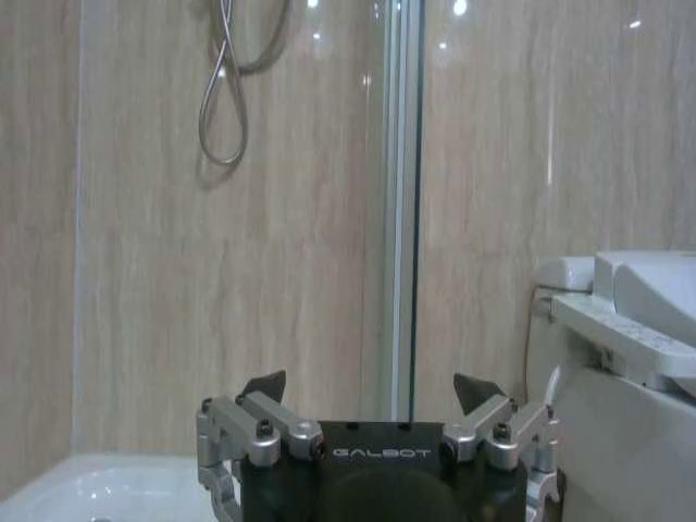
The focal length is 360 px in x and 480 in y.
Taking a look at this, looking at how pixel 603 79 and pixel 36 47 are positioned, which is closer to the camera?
pixel 36 47

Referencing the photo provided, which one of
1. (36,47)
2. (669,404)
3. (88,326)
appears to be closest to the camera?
(669,404)

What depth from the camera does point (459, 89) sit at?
966mm

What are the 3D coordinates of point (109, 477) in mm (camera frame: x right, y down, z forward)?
(-587, 387, 858)

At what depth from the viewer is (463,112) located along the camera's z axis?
3.169 feet

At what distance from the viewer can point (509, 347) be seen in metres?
0.96

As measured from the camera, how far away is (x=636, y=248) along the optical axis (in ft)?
3.20

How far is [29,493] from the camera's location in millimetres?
770

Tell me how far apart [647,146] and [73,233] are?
5.032 feet

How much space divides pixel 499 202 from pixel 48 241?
43.93 inches

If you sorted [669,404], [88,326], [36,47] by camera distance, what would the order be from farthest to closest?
[88,326] > [36,47] > [669,404]

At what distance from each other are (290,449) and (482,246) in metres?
0.91

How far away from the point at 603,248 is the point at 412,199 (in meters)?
0.74

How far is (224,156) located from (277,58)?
0.794 ft

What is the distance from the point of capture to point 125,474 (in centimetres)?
87.2

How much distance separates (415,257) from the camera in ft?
1.84

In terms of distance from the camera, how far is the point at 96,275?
0.91 m

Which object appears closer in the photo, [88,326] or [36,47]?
[36,47]

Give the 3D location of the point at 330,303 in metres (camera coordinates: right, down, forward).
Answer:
(-0.055, 0.076, 0.935)

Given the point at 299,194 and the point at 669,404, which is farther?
the point at 299,194

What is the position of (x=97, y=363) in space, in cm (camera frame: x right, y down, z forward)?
(-65.0, 18.9, 90.6)

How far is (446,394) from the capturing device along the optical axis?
0.94m

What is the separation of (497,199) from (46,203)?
1.11 m
